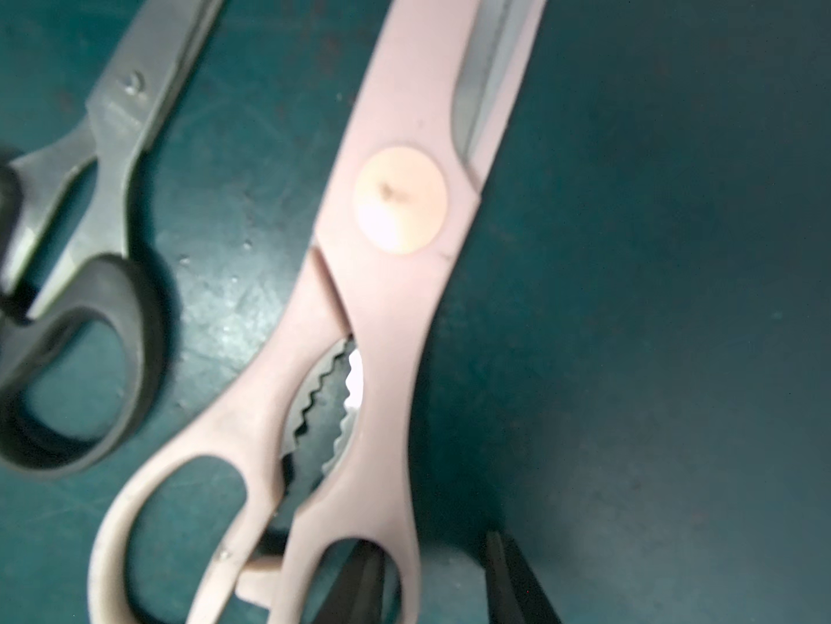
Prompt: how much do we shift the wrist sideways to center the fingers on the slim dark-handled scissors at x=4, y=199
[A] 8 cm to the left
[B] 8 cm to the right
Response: [A] 8 cm to the left

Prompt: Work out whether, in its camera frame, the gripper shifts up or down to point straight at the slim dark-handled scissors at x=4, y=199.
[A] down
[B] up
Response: [B] up

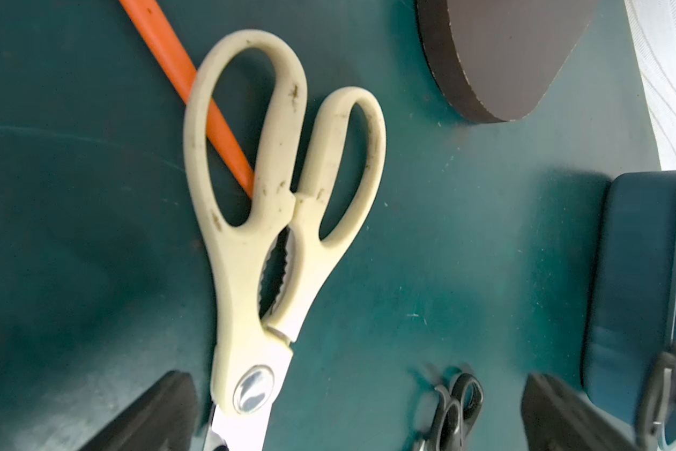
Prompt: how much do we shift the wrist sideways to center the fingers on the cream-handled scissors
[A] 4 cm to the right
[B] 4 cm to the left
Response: [B] 4 cm to the left

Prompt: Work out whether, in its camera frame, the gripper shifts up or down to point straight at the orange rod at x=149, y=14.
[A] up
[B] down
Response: [A] up

